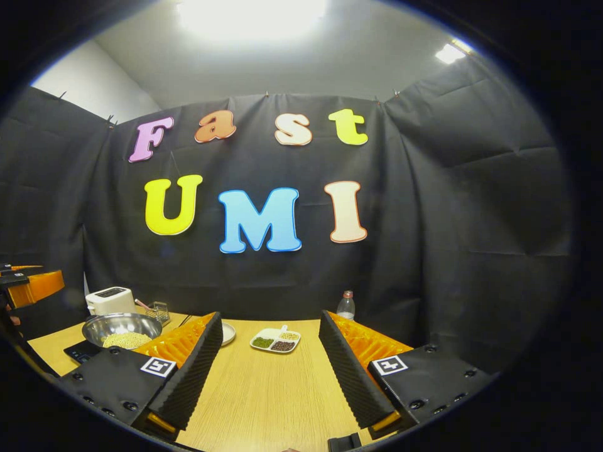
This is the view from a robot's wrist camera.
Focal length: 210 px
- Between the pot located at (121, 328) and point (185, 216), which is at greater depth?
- Point (185, 216).
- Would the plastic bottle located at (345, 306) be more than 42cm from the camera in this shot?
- Yep.
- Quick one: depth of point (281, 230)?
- 85.9cm.
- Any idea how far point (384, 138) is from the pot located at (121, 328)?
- 149.8cm.
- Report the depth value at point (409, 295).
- 79.3cm.
